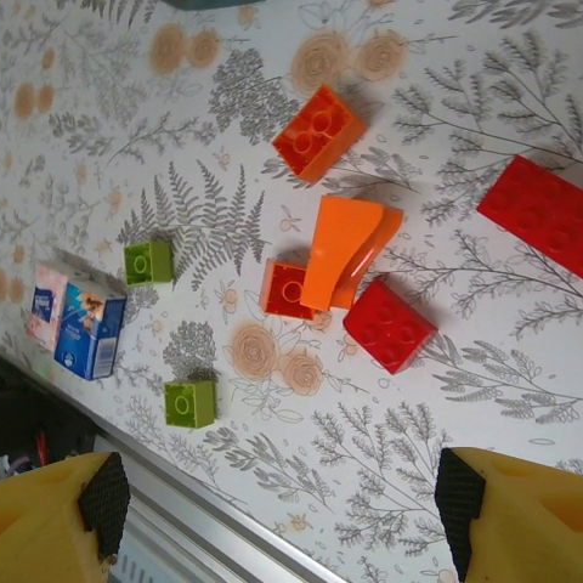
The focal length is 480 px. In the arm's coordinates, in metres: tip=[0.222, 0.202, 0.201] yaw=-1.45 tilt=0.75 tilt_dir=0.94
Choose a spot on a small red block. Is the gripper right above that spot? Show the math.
Small red block: pixel (389, 326)
Spot straight below the gripper: (481, 369)
Error right in the image ≈ -0.043 m
Error up in the image ≈ 0.023 m
Image right, in the arm's axes = (cos(yaw), sin(yaw)) = (cos(-1.45), sin(-1.45)) = (0.121, -0.993)
Image up, in the arm's axes = (-sin(yaw), cos(yaw)) = (0.993, 0.121)
Move = error right * image right + error up * image up = -0.043 * (0.121, -0.993) + 0.023 * (0.993, 0.121) = (0.018, 0.045) m
New position = tip + move = (0.222, 0.202) + (0.018, 0.045) = (0.240, 0.247) m
Length of the move = sqrt(0.018^2 + 0.045^2) = 0.048 m
Lined up (within 0.02 m)? 0.048 >= 0.02, so no
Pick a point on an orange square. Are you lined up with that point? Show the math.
Orange square: pixel (316, 131)
Spot straight below the gripper: (481, 369)
Error right in the image ≈ -0.082 m
Error up in the image ≈ 0.139 m
Image right, in the arm's axes = (cos(yaw), sin(yaw)) = (cos(-1.45), sin(-1.45)) = (0.121, -0.993)
Image up, in the arm's axes = (-sin(yaw), cos(yaw)) = (0.993, 0.121)
Move = error right * image right + error up * image up = -0.082 * (0.121, -0.993) + 0.139 * (0.993, 0.121) = (0.128, 0.098) m
New position = tip + move = (0.222, 0.202) + (0.128, 0.098) = (0.350, 0.300) m
Length of the move = sqrt(0.128^2 + 0.098^2) = 0.161 m
Lined up (within 0.02 m)? 0.161 >= 0.02, so no
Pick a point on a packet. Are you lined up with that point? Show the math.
Packet: pixel (79, 323)
Spot straight below the gripper: (481, 369)
Error right in the image ≈ -0.310 m
Error up in the image ≈ 0.028 m
Image right, in the arm's axes = (cos(yaw), sin(yaw)) = (cos(-1.45), sin(-1.45)) = (0.121, -0.993)
Image up, in the arm's axes = (-sin(yaw), cos(yaw)) = (0.993, 0.121)
Move = error right * image right + error up * image up = -0.310 * (0.121, -0.993) + 0.028 * (0.993, 0.121) = (-0.010, 0.311) m
New position = tip + move = (0.222, 0.202) + (-0.010, 0.311) = (0.212, 0.513) m
Length of the move = sqrt((-0.010)^2 + 0.311^2) = 0.311 m
Lined up (within 0.02 m)? 0.311 >= 0.02, so no
